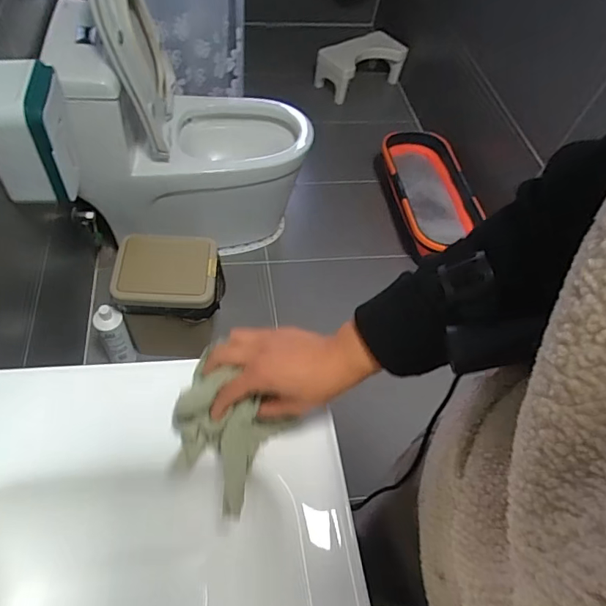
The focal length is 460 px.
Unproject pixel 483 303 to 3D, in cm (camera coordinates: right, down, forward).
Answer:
(13.1, 0.1, 35.5)

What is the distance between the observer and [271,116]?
1573 millimetres

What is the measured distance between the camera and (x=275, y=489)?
1.510 feet

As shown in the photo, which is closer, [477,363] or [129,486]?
[477,363]

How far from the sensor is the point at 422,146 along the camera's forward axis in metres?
1.919

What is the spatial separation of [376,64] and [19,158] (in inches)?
80.66

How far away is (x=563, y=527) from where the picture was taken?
178mm

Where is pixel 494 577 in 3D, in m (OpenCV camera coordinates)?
(0.104, 0.152, 0.261)

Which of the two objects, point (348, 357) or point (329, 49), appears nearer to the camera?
point (348, 357)

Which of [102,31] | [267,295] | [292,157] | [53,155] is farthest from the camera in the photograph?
[267,295]

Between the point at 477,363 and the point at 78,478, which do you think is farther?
the point at 78,478

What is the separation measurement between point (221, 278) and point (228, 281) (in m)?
0.472

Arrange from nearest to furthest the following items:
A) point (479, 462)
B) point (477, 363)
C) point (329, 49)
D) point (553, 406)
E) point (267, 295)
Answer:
point (553, 406), point (479, 462), point (477, 363), point (267, 295), point (329, 49)

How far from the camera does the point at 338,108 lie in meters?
2.337

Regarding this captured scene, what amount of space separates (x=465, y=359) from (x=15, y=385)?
436 millimetres

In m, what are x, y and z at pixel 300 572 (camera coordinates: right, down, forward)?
(-0.005, 0.260, 0.435)

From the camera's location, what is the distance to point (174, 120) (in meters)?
1.507

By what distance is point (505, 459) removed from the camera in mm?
308

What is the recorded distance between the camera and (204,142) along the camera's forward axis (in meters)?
1.625

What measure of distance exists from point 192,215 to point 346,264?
59.0cm

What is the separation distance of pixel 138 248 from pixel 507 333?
985 mm

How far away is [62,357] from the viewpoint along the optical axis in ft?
3.819

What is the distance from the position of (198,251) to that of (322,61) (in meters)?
1.560
